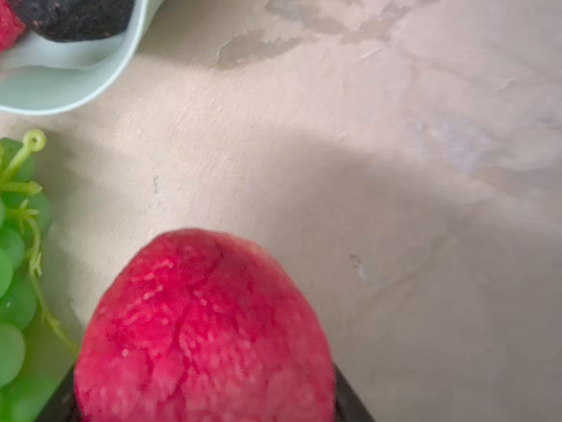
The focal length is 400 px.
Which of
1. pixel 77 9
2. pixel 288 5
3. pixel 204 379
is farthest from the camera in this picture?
pixel 288 5

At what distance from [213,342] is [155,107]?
11.0cm

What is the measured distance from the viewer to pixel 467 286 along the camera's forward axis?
135 mm

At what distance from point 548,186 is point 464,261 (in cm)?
3.2

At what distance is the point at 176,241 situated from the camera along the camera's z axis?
0.09 metres

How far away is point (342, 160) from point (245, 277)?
0.241 feet

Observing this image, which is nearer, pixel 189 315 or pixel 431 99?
pixel 189 315

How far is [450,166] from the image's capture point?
0.457ft

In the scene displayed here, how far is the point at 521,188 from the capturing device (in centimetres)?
13.6

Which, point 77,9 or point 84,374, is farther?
point 77,9

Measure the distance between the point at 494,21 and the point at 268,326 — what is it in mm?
126

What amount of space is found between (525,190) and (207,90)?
0.11m

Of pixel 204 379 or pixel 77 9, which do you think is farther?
pixel 77 9

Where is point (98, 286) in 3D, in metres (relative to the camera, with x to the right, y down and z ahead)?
(-0.071, 0.028, 0.149)

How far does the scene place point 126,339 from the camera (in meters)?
0.07

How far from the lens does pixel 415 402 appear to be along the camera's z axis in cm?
13.3

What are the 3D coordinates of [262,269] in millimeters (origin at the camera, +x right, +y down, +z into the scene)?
(-5, 11, 86)

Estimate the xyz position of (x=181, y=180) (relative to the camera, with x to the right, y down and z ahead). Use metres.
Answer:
(-0.039, -0.011, 0.150)

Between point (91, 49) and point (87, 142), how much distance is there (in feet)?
0.13

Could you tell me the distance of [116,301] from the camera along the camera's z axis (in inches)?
3.03

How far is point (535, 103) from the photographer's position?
138mm

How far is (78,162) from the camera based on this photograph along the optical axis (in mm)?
156

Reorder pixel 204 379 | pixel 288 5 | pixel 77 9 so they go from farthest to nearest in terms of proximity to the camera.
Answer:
pixel 288 5 > pixel 77 9 > pixel 204 379
